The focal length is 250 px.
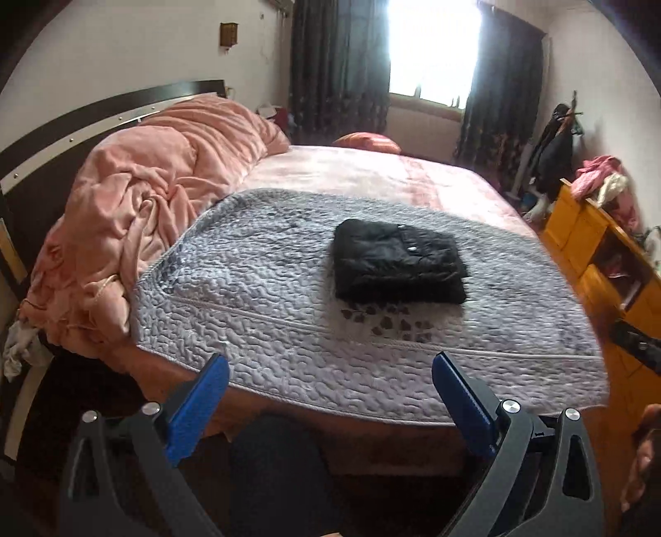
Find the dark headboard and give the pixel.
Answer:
(83, 124)

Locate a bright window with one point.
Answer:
(430, 46)

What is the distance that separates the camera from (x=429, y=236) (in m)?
0.632

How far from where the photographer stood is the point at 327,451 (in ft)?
1.396

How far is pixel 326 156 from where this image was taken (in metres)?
1.426

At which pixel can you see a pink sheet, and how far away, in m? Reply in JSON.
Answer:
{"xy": [372, 174], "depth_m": 1.209}

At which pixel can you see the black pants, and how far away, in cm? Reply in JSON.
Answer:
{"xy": [397, 262], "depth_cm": 53.9}

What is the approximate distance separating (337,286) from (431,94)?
3451mm

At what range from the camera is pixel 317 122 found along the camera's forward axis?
2.890 metres

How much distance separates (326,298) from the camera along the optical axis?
1.848ft

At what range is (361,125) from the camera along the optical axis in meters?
2.824

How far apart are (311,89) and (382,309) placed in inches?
128.61

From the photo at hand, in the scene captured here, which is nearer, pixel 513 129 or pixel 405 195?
pixel 405 195

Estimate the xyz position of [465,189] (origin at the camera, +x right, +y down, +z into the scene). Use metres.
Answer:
(0.756, -0.510, 1.206)

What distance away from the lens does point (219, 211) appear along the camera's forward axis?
0.747 metres

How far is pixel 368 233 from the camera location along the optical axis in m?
0.625

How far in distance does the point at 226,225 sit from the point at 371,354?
589 millimetres

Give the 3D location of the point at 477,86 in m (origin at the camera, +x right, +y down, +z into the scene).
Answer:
(1.912, -2.519, 2.127)

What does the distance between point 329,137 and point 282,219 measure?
2.816 meters

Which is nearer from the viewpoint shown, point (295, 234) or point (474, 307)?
point (474, 307)

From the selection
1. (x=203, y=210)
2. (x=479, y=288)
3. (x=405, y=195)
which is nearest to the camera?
(x=479, y=288)

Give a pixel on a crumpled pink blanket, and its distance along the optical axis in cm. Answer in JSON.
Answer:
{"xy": [141, 215], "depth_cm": 49.9}

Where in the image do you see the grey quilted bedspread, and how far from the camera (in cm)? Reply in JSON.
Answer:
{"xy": [269, 306], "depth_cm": 53.7}
